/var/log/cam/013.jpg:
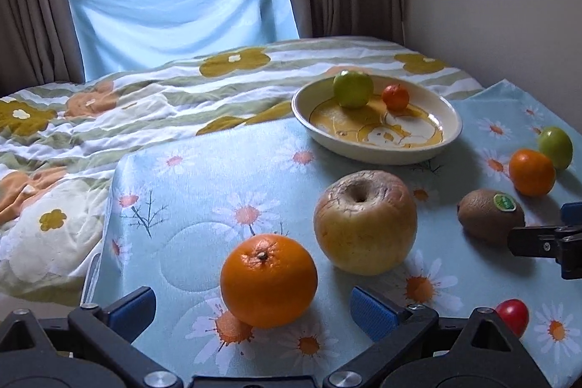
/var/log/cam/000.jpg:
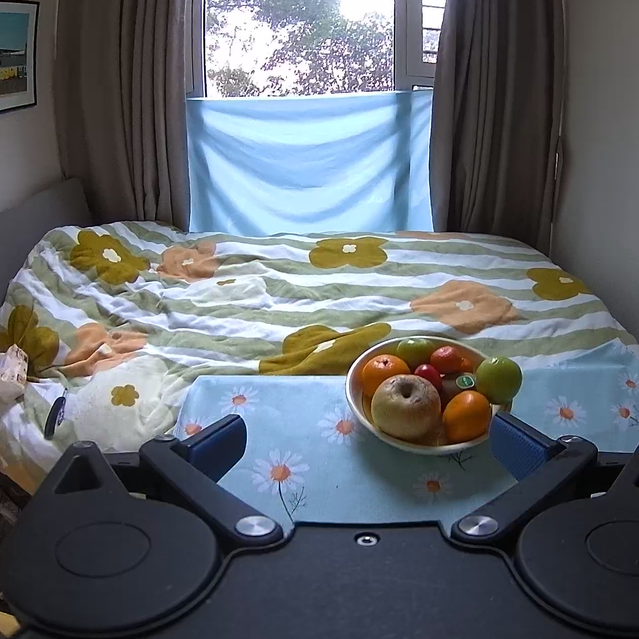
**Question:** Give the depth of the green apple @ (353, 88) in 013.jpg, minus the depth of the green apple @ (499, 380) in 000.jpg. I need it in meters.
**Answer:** -0.057

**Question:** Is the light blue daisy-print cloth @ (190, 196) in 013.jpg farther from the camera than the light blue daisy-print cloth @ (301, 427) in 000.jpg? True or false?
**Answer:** false

